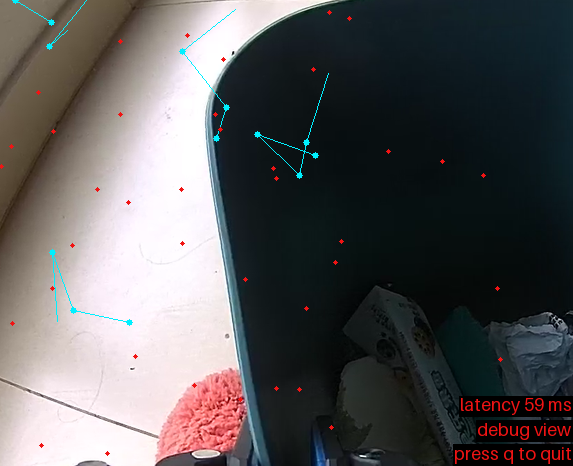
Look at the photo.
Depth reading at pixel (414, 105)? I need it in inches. 9.3 inches.
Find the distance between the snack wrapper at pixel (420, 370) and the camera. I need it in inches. 13.3 inches.
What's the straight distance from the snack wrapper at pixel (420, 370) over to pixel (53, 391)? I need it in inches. 13.3 inches.
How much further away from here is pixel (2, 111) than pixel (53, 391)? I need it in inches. 4.0 inches.
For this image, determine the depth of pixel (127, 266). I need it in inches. 19.5 inches.
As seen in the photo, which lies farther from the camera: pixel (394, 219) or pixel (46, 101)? Pixel (46, 101).
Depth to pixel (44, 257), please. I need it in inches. 20.8 inches.
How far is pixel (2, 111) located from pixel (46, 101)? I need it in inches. 2.9 inches.
